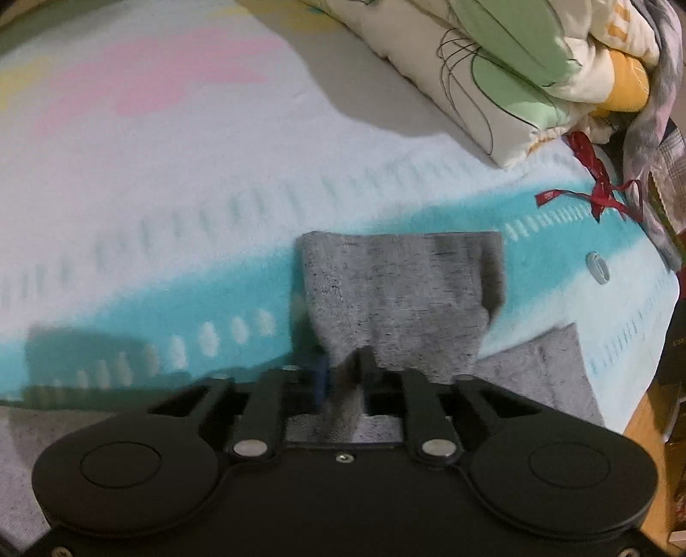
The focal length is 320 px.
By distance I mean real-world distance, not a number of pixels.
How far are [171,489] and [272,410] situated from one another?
0.111 feet

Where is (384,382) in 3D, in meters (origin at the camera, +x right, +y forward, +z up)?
(0.011, 0.099, -0.030)

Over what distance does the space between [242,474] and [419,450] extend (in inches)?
1.34

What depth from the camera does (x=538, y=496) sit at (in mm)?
40

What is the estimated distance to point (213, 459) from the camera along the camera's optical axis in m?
0.050

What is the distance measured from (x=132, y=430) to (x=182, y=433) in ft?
0.041

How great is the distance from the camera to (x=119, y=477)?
3.9cm

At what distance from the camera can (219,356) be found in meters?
0.137

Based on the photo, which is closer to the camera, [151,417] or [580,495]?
[580,495]

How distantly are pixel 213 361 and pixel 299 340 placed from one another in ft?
0.139

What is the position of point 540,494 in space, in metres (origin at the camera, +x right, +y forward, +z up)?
(0.033, 0.040, -0.036)

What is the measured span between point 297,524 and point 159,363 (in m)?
0.120

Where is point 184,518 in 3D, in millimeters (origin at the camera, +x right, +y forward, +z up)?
(-27, 36, -37)

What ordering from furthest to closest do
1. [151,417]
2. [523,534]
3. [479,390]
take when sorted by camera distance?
[479,390] > [151,417] > [523,534]

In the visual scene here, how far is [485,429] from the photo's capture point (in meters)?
0.062

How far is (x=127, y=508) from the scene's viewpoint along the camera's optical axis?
3.3cm

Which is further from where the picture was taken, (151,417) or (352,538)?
(151,417)

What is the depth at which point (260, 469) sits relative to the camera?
0.166ft

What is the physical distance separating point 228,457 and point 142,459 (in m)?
0.018

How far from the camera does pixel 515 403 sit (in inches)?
2.88

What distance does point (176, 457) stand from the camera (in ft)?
0.159

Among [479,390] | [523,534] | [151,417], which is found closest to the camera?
[523,534]
